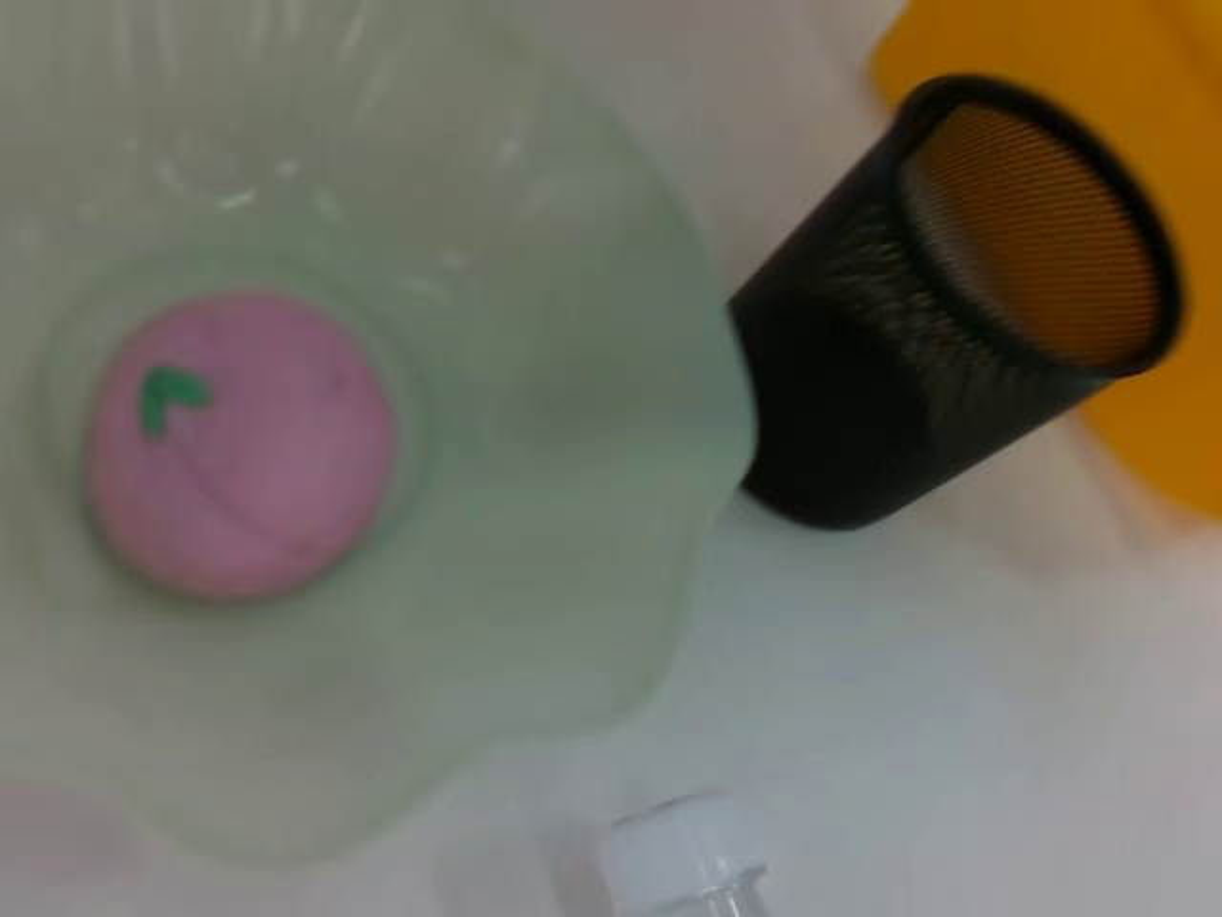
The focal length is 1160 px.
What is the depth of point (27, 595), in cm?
24.6
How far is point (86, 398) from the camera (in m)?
0.267
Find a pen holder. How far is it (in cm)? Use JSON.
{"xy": [953, 325], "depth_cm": 25.2}
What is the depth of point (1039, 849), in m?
0.323
